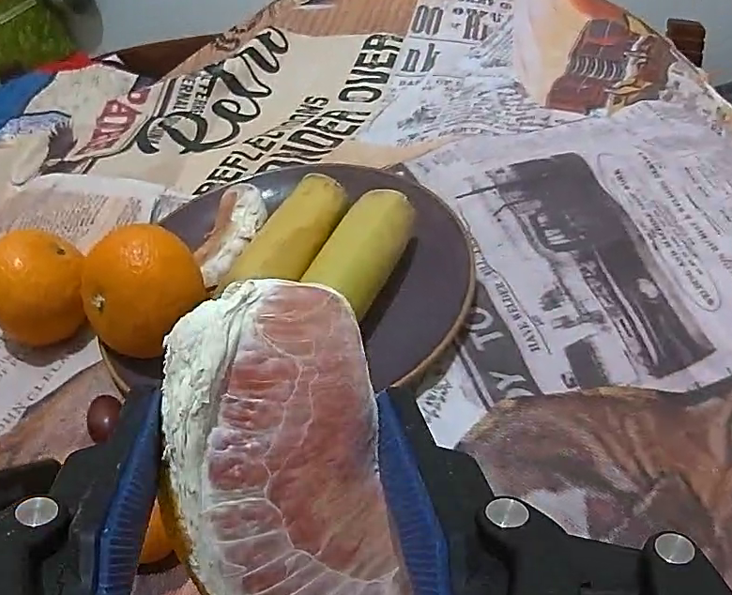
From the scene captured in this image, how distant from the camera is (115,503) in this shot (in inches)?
3.02

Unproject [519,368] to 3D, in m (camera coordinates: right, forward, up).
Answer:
(0.069, 0.252, -0.032)

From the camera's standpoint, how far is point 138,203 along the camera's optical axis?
0.368 meters

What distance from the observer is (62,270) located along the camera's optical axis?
0.270 meters

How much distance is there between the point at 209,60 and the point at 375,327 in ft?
1.880

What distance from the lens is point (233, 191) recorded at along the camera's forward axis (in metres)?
0.346

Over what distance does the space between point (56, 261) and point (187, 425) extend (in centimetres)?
21.5

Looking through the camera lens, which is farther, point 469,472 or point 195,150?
point 195,150

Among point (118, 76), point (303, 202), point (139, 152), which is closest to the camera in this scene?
point (303, 202)

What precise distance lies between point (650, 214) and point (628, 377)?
0.428ft

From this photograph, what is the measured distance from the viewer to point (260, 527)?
0.333ft

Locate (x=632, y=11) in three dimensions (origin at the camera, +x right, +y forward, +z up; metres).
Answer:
(0.777, 1.354, 0.761)

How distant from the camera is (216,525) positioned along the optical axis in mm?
99

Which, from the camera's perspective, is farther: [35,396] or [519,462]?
[35,396]

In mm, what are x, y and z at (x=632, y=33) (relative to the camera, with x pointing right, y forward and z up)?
(320, 571, 292)

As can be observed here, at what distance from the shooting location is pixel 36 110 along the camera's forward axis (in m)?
0.932

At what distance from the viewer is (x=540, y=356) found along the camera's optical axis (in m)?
0.257

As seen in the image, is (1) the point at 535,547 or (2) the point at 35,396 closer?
(1) the point at 535,547

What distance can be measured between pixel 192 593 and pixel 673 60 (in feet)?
2.120

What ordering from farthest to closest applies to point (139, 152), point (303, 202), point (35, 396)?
point (139, 152), point (303, 202), point (35, 396)

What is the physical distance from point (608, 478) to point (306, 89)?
1.501 ft

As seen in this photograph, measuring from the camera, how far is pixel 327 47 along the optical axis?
0.587m

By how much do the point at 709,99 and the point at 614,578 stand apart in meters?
0.573
